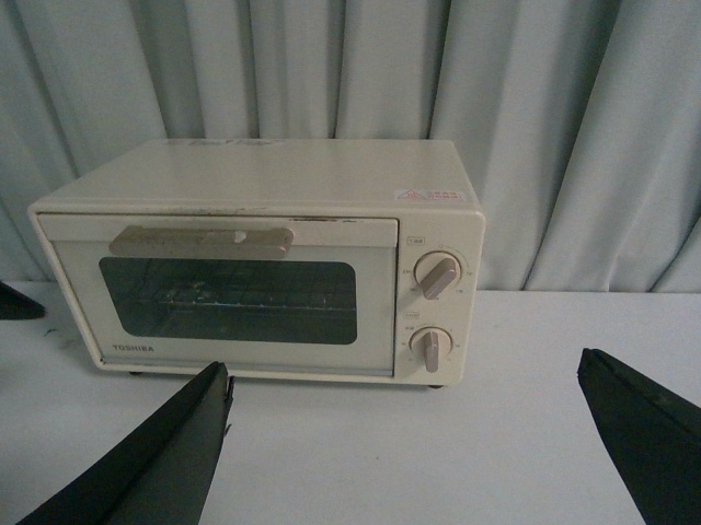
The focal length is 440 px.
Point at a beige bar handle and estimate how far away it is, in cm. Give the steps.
Pixel: (149, 243)
Opposite edges: (112, 242), (290, 244)
Size in pixels = sqrt((290 - 112)**2 + (244 - 242)**2) = 178 px
Real size ~ 13.3 cm
Distance = focal length * real size / size in pixels = 440 * 13.3 / 178 = 32.9 cm
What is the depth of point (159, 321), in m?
0.404
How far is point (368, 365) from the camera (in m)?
0.407
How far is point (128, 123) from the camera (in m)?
0.491
